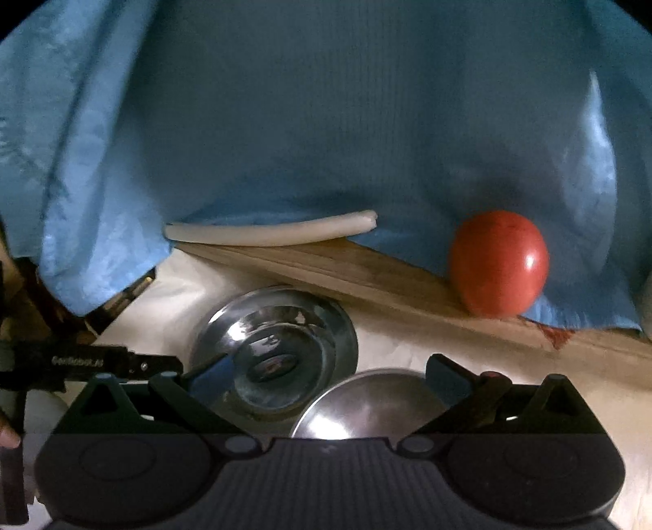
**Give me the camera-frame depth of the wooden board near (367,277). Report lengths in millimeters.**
238 mm or so.

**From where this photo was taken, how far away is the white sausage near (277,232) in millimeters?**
I'd say 269 mm.

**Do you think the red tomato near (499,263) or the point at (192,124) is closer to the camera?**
Going with the red tomato near (499,263).

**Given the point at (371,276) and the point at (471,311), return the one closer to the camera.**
Going with the point at (471,311).

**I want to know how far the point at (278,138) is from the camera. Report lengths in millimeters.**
That's 234 mm.

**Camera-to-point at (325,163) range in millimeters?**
It's roughly 243 mm from the lens.

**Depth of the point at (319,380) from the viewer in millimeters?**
Roughly 250 mm.

